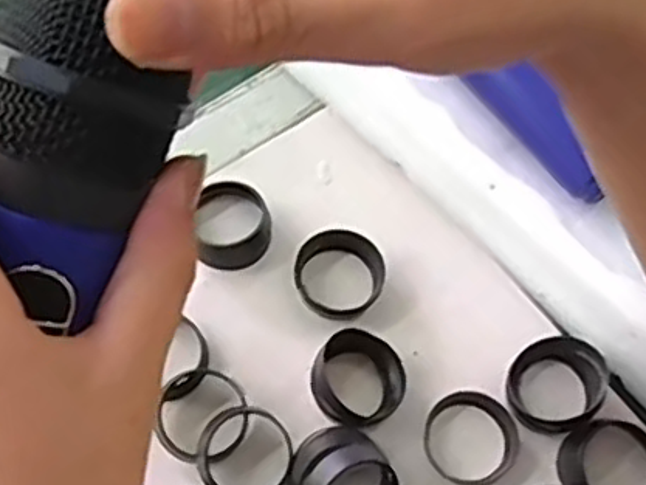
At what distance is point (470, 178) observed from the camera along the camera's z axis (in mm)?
425

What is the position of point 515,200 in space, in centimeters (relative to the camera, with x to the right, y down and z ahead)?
(8.9, -1.8, 41.2)

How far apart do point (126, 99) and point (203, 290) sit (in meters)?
0.25

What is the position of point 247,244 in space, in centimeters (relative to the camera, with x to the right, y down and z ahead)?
(-3.9, 0.2, 43.7)

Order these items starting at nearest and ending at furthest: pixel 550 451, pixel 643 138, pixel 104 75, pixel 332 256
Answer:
1. pixel 104 75
2. pixel 643 138
3. pixel 550 451
4. pixel 332 256

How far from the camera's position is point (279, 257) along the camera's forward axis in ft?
1.46

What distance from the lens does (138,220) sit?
202 millimetres

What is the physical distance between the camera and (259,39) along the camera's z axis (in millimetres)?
181

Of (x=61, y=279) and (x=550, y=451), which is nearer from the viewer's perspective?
(x=61, y=279)

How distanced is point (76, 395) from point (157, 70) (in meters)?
0.07

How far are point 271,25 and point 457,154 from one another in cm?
25.4

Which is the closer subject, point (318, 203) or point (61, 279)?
point (61, 279)

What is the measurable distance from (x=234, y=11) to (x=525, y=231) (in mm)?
264

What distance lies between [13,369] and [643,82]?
0.565 feet

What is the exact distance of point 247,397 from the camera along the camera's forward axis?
40.8 centimetres

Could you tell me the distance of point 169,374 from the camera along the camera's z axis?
0.40 metres

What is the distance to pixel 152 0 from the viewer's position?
17.4cm

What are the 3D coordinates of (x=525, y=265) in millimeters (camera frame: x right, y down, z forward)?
(99, 13, 431)

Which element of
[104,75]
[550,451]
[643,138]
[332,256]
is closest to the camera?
[104,75]

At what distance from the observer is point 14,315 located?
17.4 centimetres

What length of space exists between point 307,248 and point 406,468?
4.71 inches

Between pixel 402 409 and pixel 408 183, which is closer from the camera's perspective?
pixel 402 409

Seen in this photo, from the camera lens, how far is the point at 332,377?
1.366 feet
